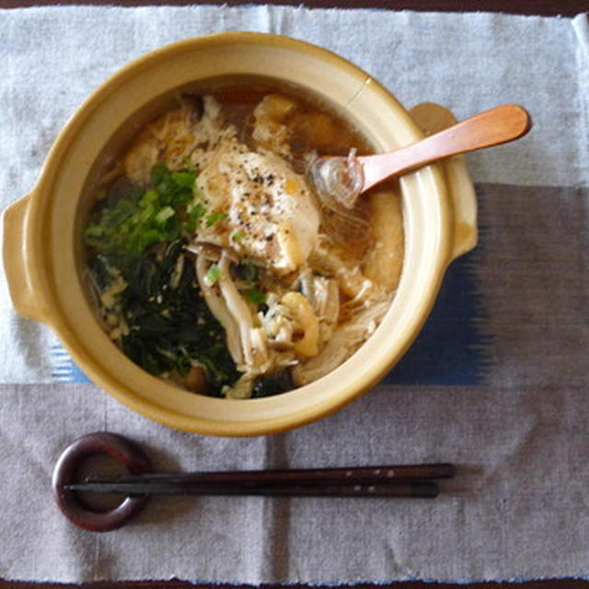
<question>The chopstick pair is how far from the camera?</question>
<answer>Its depth is about 58.2 centimetres.</answer>
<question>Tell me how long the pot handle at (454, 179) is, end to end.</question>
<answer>Somewhere around 8.0 centimetres.</answer>
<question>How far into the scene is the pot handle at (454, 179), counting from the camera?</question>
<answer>Estimated at 53.6 centimetres.</answer>
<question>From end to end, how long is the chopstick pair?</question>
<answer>around 22.0 centimetres</answer>
